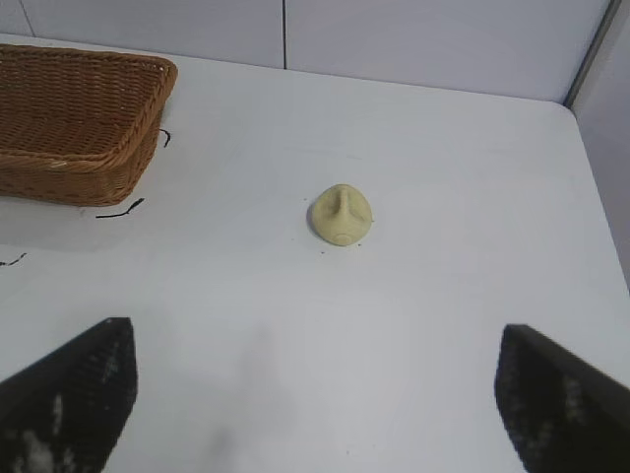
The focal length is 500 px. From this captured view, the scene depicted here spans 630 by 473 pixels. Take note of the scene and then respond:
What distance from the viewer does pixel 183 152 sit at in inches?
22.92

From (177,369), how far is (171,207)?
18.6 cm

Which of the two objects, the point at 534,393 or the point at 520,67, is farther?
the point at 520,67

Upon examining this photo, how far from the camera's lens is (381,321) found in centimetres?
42.7

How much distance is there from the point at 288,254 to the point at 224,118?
0.802 ft

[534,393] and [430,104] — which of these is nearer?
[534,393]

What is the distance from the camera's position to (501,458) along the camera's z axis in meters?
0.35

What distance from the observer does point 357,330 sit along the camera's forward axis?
41.9cm

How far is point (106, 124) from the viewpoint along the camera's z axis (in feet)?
1.98

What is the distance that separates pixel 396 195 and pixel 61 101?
1.337 feet

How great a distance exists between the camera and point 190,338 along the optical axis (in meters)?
0.41

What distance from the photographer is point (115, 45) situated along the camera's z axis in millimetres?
749

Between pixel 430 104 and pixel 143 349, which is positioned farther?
pixel 430 104

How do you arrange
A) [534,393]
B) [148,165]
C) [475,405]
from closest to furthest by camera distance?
[534,393] → [475,405] → [148,165]

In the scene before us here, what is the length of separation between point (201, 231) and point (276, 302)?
0.11m

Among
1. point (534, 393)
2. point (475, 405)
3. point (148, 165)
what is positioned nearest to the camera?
point (534, 393)

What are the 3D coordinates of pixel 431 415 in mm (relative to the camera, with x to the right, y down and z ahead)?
(83, 138, 371)

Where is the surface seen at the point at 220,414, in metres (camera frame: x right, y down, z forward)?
(-0.070, 0.135, 0.362)

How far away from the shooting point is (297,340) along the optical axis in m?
0.41

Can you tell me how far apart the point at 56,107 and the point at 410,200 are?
430 mm

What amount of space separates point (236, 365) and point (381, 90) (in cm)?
45.9

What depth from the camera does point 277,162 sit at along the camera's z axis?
0.58 meters

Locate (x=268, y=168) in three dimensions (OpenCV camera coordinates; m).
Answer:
(-0.056, -0.065, 0.568)
